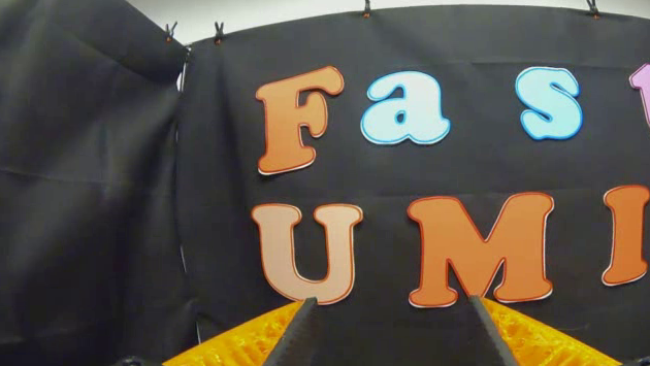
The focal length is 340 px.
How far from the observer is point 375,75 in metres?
0.87

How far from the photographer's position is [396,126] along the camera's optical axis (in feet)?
2.65

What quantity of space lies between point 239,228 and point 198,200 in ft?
0.58

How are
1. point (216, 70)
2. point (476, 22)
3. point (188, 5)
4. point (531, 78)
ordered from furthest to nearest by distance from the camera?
point (188, 5)
point (216, 70)
point (476, 22)
point (531, 78)

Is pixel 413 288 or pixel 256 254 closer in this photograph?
pixel 413 288

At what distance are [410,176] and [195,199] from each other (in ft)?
2.25

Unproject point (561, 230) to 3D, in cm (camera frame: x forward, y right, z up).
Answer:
(58.3, 51.1, -12.8)

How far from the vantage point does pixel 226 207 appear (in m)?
1.02

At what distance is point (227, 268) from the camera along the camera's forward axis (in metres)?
0.99

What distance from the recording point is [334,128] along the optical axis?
885mm

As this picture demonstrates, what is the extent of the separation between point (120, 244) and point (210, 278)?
1.107 ft

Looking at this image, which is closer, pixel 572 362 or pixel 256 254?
pixel 572 362

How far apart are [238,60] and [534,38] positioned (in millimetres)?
973

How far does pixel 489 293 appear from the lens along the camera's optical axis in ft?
2.08

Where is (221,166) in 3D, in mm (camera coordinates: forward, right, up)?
(1036, -339, 57)

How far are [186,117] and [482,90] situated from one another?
96.1cm

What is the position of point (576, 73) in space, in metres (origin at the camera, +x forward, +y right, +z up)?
(0.627, 0.636, 0.324)

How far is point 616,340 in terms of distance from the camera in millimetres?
451

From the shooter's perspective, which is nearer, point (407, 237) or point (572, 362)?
point (572, 362)

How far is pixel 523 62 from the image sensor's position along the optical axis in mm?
700

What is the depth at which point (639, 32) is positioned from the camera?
54.6 cm

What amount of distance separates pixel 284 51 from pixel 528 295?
1.07 meters

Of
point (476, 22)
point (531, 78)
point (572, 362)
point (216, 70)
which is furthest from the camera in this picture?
point (216, 70)
